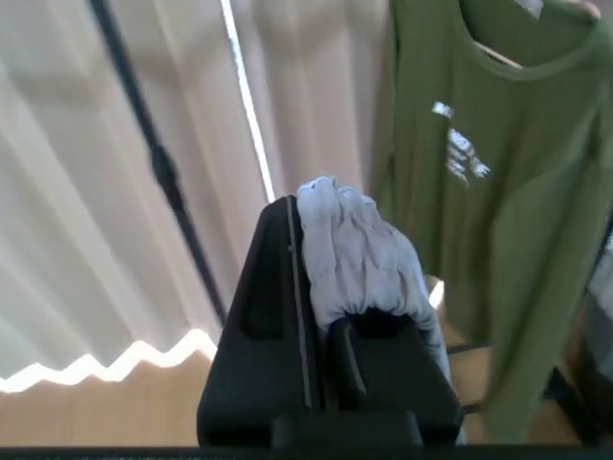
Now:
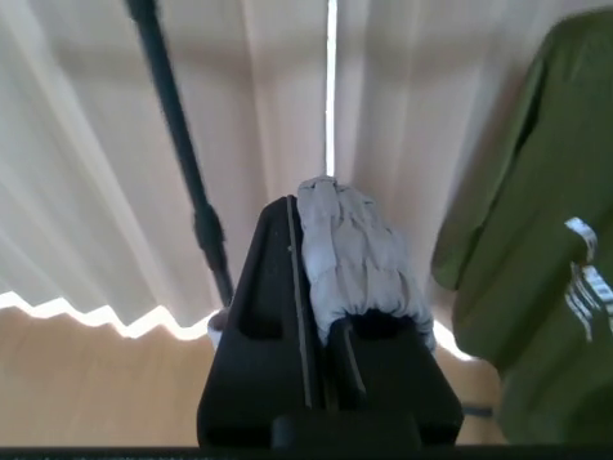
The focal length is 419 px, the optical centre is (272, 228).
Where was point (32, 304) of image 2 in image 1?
[5, 377]
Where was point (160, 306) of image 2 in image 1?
[137, 340]
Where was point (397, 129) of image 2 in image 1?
[301, 96]
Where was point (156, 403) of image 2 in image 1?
[152, 437]
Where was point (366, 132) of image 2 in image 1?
[278, 104]
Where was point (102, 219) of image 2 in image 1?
[69, 249]
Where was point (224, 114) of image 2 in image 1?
[162, 113]
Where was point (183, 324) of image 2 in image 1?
[164, 349]
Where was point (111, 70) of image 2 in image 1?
[61, 92]
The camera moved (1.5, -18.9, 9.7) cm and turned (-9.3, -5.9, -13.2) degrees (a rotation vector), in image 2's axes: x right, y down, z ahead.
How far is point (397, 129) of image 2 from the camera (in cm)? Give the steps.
In image 1: (301, 96)
Lens distortion: small
With the camera's turn undone = (301, 96) rotated by (9.3, 5.9, 13.2) degrees = (388, 31)
Disparity in y = 31 − 129 = -98 px
Pixels from centre = 31 − 228 = -197 px
Depth = (focal length × move down − pixels from centre × move ahead) / disparity = (419 × (-18.9) − (-197) × 9.7) / (-98) = (-7919.1 − (-1910.9)) / (-98) = -6008.2 / (-98) = 61.3 cm
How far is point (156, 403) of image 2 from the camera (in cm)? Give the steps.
In image 1: (152, 437)
Lens distortion: small
With the camera's turn undone = (152, 437) rotated by (9.3, 5.9, 13.2) degrees = (170, 329)
Disparity in y = 329 − 403 = -74 px
Pixels from centre = 329 − 228 = 101 px
Depth = (focal length × move down − pixels from centre × move ahead) / disparity = (419 × (-18.9) − 101 × 9.7) / (-74) = (-7919.1 − 979.7) / (-74) = -8898.8 / (-74) = 120.3 cm
